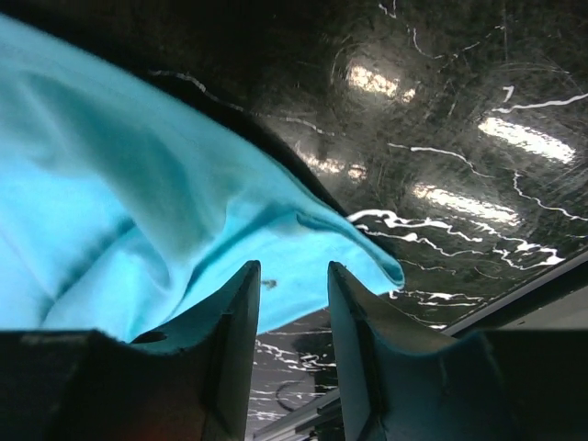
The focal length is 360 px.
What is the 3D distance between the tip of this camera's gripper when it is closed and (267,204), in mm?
32

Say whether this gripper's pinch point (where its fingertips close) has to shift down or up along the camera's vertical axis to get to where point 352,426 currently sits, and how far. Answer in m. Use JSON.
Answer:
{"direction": "down", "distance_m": 0.033}

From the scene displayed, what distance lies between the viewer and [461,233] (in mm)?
192

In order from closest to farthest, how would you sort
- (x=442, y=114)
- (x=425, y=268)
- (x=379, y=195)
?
(x=442, y=114) → (x=379, y=195) → (x=425, y=268)

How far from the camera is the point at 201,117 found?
12.4 cm

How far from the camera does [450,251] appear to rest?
20.5 cm

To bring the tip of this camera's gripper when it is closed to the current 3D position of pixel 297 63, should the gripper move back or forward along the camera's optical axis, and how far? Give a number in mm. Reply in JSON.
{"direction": "back", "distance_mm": 33}

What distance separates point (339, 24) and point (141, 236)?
0.122 meters

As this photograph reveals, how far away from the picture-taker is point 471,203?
173 mm

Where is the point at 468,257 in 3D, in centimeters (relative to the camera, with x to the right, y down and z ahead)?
(10.1, 2.0, 21.1)

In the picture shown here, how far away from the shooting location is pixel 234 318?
0.090m

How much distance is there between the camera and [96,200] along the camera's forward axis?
0.525ft

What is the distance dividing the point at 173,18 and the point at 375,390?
111 mm

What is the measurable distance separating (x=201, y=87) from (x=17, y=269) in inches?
6.68

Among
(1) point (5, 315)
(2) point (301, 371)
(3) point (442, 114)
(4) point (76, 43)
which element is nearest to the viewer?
(4) point (76, 43)

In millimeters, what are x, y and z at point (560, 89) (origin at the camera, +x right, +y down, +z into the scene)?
(93, -48, 126)

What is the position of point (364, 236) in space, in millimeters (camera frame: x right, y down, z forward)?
(34, 6, 185)

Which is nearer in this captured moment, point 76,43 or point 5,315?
point 76,43

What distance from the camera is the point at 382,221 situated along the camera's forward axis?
182mm

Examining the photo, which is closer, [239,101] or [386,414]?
[386,414]

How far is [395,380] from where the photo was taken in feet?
0.171

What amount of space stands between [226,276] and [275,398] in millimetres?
327

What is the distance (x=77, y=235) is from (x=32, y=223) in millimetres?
20

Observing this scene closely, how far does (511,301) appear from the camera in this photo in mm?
260

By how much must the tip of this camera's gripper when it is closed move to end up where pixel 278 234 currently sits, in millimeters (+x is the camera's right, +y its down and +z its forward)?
(-7, -15, 21)

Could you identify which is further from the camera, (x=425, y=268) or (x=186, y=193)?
(x=425, y=268)

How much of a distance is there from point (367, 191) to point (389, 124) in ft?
0.121
